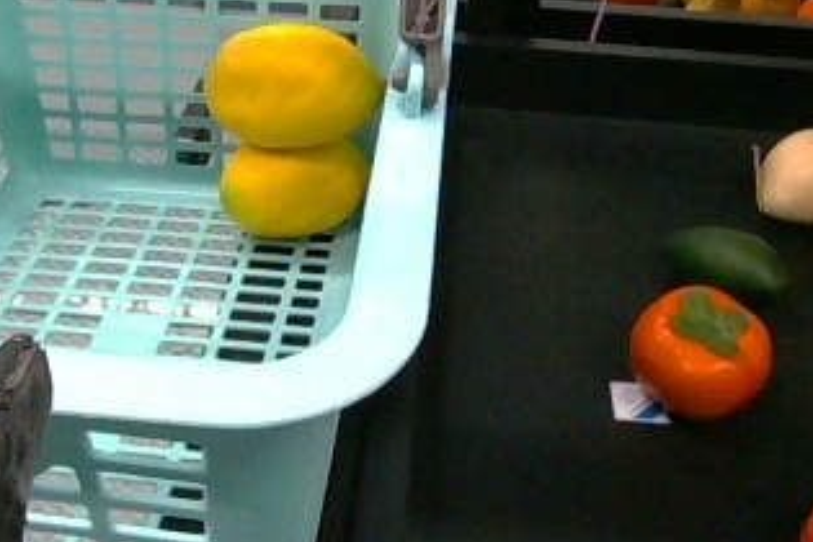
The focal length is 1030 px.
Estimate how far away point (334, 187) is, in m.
0.523
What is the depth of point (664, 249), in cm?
78.6
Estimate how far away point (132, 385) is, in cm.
19.6
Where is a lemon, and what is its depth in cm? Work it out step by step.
Pixel: (287, 86)
Endpoints: (294, 24), (294, 148)
Size in pixels = 148 - 24 = 124 px
Physical size ~ 6.0 cm
Distance from the camera = focal length * physical size / size in pixels = 1030 * 6.0 / 124 = 49.8 cm
